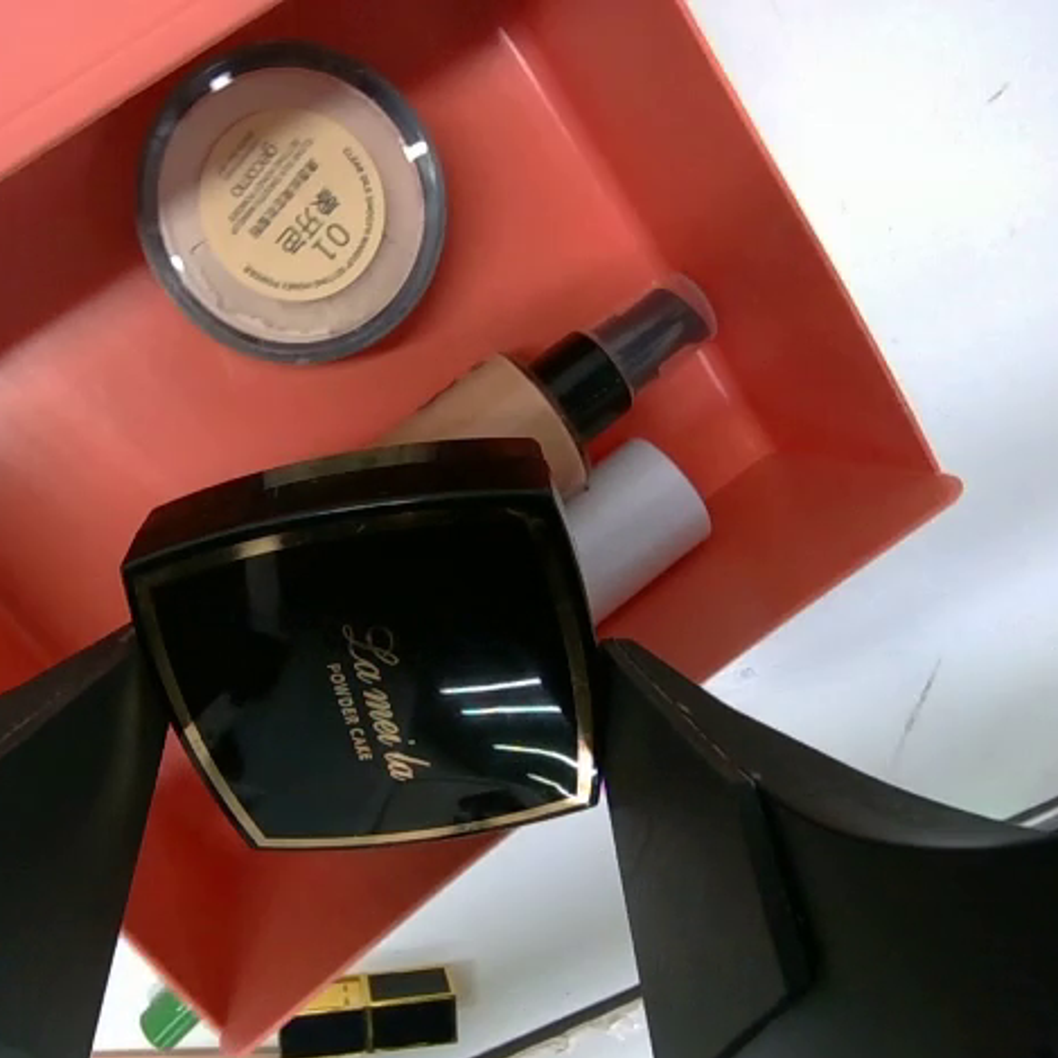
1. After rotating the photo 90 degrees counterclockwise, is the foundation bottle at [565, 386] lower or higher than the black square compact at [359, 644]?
Higher
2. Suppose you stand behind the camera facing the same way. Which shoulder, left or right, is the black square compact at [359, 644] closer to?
Left
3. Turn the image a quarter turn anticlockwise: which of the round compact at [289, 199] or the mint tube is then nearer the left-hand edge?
The round compact
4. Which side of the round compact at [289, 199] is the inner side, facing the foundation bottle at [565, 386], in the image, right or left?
Right
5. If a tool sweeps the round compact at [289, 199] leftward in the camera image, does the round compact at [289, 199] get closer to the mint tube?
No
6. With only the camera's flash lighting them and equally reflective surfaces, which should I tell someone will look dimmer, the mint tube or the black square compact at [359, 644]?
The mint tube
